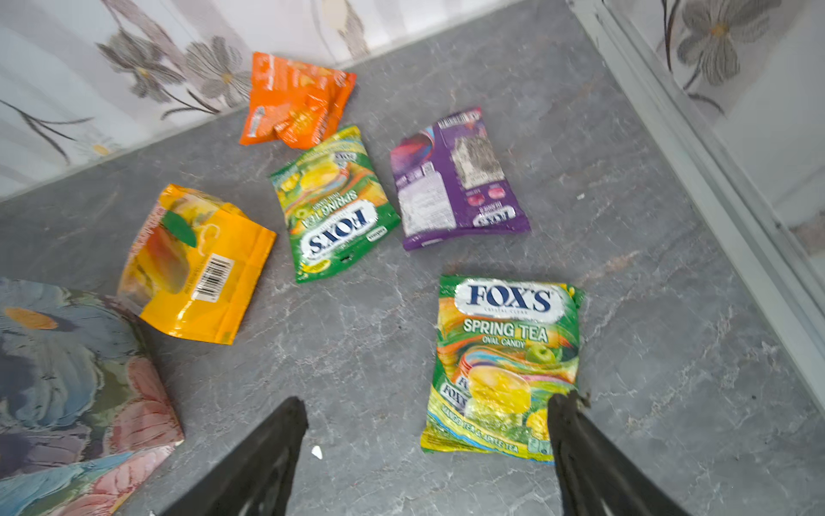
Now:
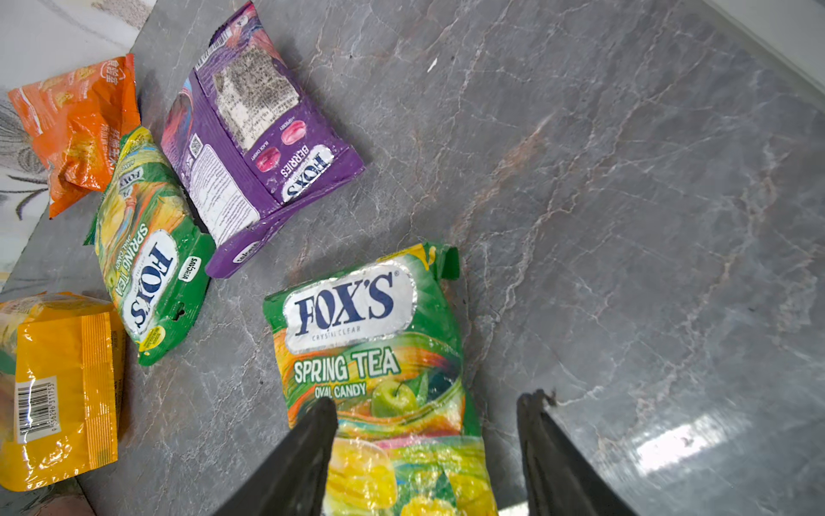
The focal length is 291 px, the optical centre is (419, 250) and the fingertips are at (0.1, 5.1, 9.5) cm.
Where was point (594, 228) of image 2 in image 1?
[648, 313]
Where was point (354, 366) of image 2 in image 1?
[519, 331]
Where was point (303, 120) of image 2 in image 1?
[503, 188]
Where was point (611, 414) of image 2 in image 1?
[638, 406]
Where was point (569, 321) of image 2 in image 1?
[627, 353]
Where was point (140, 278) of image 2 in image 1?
[334, 223]
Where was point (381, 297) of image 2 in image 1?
[542, 301]
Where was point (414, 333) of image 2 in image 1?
[558, 326]
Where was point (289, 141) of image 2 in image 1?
[493, 196]
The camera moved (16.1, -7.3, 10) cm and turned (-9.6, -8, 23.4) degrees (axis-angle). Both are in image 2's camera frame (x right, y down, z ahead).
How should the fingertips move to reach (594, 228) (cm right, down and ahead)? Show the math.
Same point in image 1: (648, 313)
Lens distortion: small
With the camera's turn undone = (648, 313) rotated by (9.6, 8, -23.4) degrees = (720, 152)
Disparity in x = 720 - 594 = 126 px
Pixels from centre = 720 - 419 = 301 px
Depth = (focal length * move right - pixels from centre * move ahead) / disparity = (291 * 16.1 - 301 * 10) / 126 = (4685.1 - 3010) / 126 = 1675.1 / 126 = 13.3 cm
Right of the camera = (x - centre x) * depth / focal length = (594 - 419) * 13.3 / 291 = 8.0 cm
Down from the camera = (y - centre y) * depth / focal length = (228 - 250) * 13.3 / 291 = -1.0 cm
From the fingertips = (right, down, depth) - fingertips = (8.0, -1.0, 13.3) - (0.1, 5.1, 9.5) = (7.9, -6.1, 3.8) cm
Between the fingers? no
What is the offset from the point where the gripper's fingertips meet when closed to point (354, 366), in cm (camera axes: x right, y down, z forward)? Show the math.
Same point in image 1: (519, 331)
Lens distortion: small
With the camera's turn undone = (519, 331) rotated by (9.6, 8, -23.4) degrees = (579, 229)
Disparity in x = 579 - 354 = 225 px
Pixels from centre = 579 - 419 = 160 px
Depth = (focal length * move right - pixels from centre * move ahead) / disparity = (291 * 16.1 - 160 * 10) / 225 = (4685.1 - 1600) / 225 = 3085.1 / 225 = 13.7 cm
Right of the camera ~ -3.1 cm
Down from the camera ~ 5.1 cm
From the fingertips = (right, down, depth) - fingertips = (-3.1, 5.1, 13.7) - (0.1, 5.1, 9.5) = (-3.2, 0.0, 4.2) cm
Between the fingers? no
